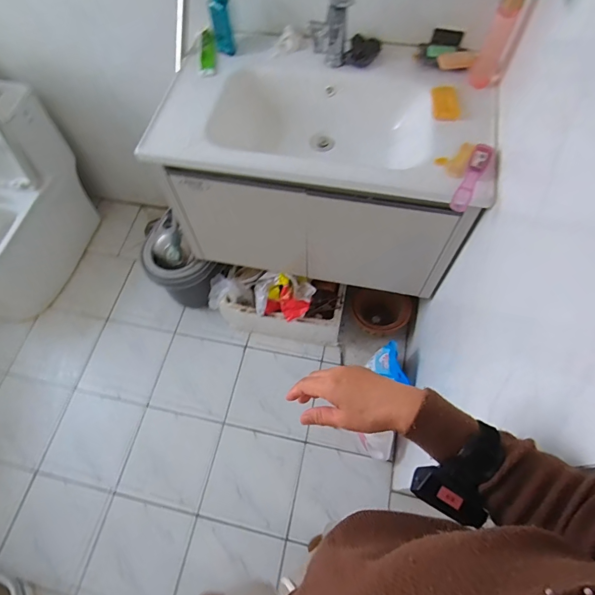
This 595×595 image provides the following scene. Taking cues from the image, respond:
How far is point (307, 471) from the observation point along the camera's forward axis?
133.1 centimetres

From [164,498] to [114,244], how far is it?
1.10m

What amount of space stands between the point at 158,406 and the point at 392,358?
0.87m

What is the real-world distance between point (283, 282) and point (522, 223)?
0.74 meters

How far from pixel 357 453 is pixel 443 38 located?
48.76 inches

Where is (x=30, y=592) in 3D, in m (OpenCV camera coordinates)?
(-0.817, 0.904, 1.162)

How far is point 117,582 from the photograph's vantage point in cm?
120.0

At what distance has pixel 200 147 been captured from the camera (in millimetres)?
964

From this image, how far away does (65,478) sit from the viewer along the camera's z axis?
4.415 ft

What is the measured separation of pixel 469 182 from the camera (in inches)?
32.15

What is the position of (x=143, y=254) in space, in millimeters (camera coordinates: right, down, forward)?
(-563, -154, 1435)

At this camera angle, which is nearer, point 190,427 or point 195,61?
point 195,61

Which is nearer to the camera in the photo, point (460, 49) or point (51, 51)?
point (460, 49)

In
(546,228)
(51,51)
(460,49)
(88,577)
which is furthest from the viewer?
(51,51)

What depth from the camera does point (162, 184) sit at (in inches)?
41.11

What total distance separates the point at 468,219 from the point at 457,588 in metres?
0.84

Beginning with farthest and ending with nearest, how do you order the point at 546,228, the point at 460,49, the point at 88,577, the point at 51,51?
1. the point at 51,51
2. the point at 88,577
3. the point at 460,49
4. the point at 546,228

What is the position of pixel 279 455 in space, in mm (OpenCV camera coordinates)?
(-65, 547, 1354)

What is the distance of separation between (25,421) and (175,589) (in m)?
0.82

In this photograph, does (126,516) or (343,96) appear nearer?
(343,96)

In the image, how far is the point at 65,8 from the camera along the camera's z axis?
123.3 cm

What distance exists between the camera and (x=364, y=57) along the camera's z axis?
102.2cm

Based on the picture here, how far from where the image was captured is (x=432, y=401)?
408 millimetres
